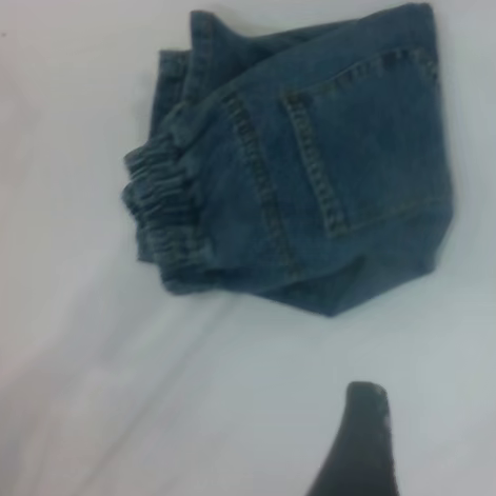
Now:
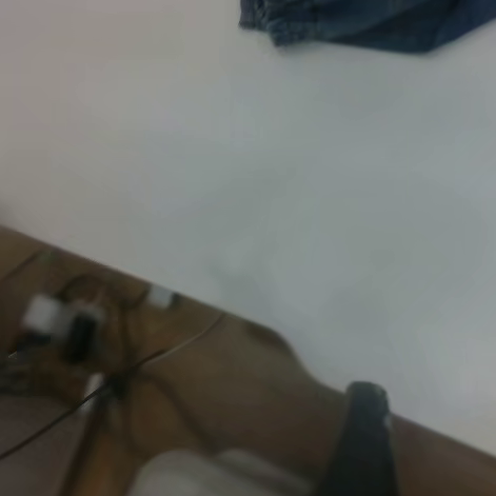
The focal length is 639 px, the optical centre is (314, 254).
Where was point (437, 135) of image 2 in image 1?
[342, 408]
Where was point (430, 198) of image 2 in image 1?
hidden
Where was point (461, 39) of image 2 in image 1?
[364, 301]
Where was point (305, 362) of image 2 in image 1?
out of view
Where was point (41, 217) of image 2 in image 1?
out of view
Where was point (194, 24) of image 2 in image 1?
[93, 251]
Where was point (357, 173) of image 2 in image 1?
[263, 442]
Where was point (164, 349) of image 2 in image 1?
out of view
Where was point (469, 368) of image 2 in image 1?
out of view
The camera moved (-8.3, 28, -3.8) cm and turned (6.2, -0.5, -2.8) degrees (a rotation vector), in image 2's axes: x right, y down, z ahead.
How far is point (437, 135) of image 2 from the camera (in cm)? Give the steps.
Same point in image 1: (342, 408)
Lens distortion: small
With the camera's turn undone = (342, 408) rotated by (-6.2, 0.5, 2.8) degrees = (339, 485)
Parallax in y = 485 - 135 = 350 px
Pixels from centre = 485 - 254 = 231 px
Depth = (focal length * move down - pixels from centre * move ahead) / parallax = (639 * 28 - 231 * (-3.8)) / 350 = (17892 - (-877.8)) / 350 = 18769.8 / 350 = 53.6 cm
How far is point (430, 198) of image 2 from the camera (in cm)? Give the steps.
Same point in image 1: hidden, so can't triangulate
Depth by eye ~ 52.7 cm
